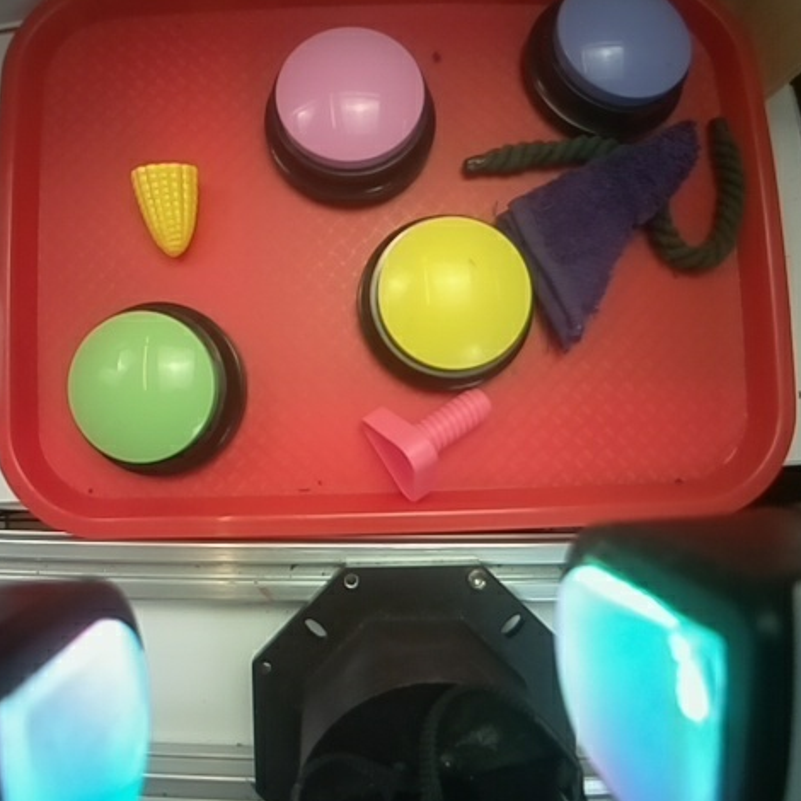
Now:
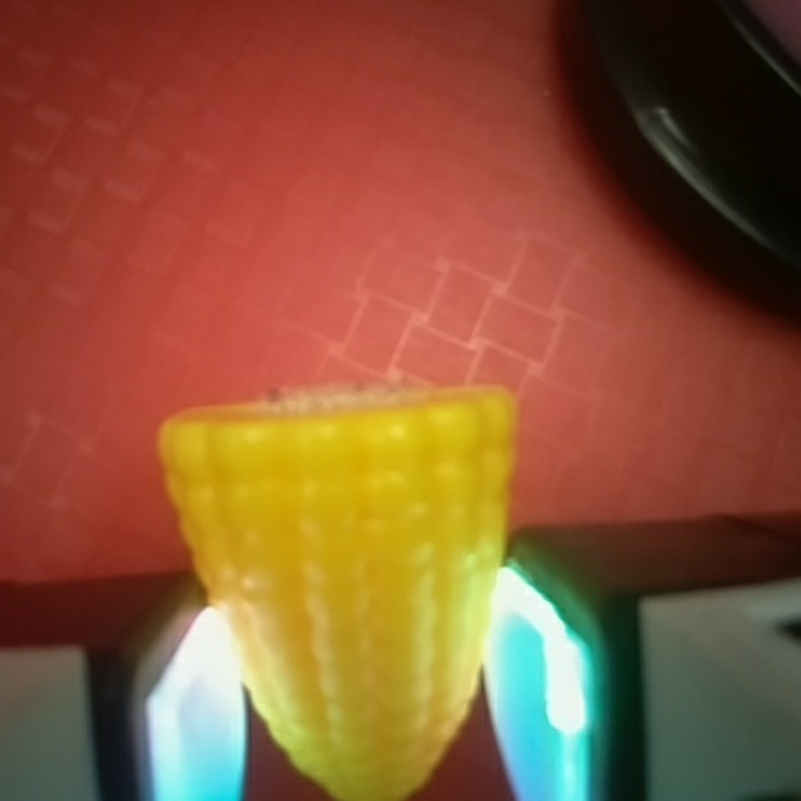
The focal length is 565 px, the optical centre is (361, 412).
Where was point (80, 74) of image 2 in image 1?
[132, 53]
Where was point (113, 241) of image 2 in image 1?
[126, 105]
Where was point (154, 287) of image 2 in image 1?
[133, 120]
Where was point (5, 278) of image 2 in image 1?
[96, 106]
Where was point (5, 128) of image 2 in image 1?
[107, 63]
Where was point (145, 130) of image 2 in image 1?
[144, 76]
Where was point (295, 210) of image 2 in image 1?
[175, 110]
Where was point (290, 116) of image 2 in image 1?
[184, 83]
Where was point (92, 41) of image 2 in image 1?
[138, 44]
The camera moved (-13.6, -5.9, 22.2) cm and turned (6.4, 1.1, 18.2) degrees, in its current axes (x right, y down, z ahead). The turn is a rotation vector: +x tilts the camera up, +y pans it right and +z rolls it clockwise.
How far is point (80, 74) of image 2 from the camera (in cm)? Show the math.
Same point in image 1: (132, 53)
Lens distortion: too large to triangulate
Estimated depth ~ 8.6 cm
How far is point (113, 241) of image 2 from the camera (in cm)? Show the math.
Same point in image 1: (126, 105)
Lens distortion: too large to triangulate
Estimated depth ~ 8.2 cm
